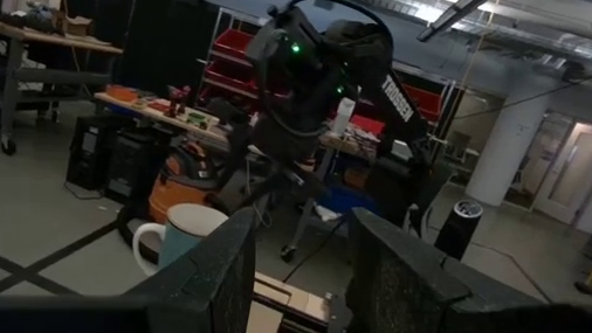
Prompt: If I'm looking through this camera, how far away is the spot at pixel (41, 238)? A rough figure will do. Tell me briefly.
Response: The spot at pixel (41, 238) sits 7 feet from the camera.

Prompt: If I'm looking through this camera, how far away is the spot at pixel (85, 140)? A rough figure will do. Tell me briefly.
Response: The spot at pixel (85, 140) sits 9 feet from the camera.

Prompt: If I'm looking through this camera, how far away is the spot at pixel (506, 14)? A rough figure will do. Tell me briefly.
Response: The spot at pixel (506, 14) sits 14 feet from the camera.

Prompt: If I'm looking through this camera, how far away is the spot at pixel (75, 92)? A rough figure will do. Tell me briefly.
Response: The spot at pixel (75, 92) sits 12 feet from the camera.

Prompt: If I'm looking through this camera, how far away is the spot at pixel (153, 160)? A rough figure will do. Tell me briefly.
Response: The spot at pixel (153, 160) sits 9 feet from the camera.

